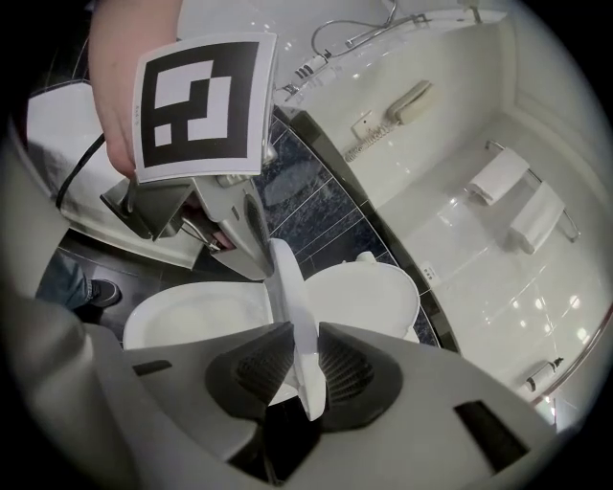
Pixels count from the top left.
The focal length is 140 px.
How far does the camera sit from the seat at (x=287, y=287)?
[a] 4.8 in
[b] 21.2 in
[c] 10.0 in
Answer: a
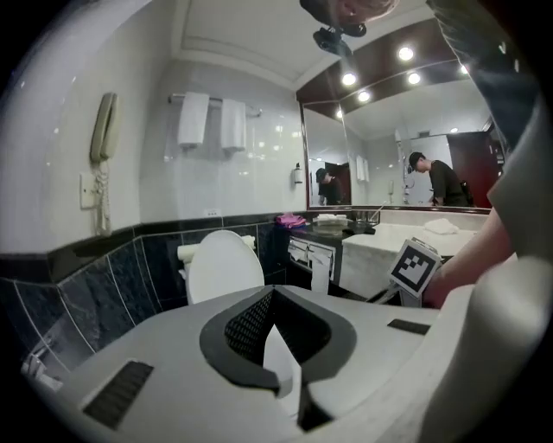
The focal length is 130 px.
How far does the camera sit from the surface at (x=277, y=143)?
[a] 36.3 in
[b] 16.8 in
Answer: a
